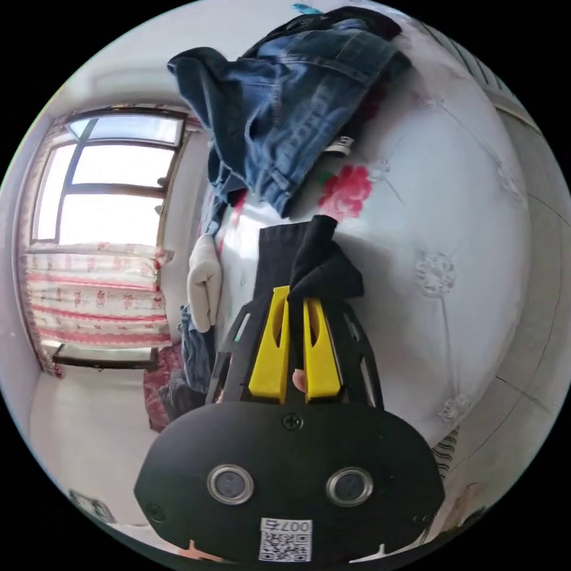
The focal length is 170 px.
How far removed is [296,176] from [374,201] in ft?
0.362

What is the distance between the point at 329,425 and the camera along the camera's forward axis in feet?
0.134

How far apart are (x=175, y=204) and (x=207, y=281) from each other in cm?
144.5

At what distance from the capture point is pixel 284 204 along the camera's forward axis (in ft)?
0.764

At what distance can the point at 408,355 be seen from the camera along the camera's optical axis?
11.2 cm

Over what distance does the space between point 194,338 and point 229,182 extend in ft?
1.892

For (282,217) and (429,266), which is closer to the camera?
(429,266)

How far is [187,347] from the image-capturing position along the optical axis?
0.617 m

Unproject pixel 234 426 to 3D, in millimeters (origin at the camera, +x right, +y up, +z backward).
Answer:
(-16, -44, -41)

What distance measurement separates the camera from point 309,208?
22.9 centimetres

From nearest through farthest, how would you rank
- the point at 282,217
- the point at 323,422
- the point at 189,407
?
the point at 323,422
the point at 282,217
the point at 189,407

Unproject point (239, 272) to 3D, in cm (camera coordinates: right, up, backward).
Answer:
(-11.8, 3.4, -42.6)

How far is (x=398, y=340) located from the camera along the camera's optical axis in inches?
4.80

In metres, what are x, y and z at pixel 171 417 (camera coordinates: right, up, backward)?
(-0.604, -0.690, -0.596)

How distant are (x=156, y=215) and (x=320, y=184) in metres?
2.080

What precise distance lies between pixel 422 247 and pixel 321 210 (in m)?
0.138

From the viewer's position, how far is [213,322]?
0.615 m

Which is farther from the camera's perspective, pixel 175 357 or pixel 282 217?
pixel 175 357

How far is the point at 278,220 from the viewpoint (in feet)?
0.961

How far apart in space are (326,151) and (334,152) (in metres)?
0.011

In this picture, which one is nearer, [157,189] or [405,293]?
[405,293]

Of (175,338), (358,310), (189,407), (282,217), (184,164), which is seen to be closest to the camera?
(358,310)

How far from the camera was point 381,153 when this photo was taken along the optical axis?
133mm
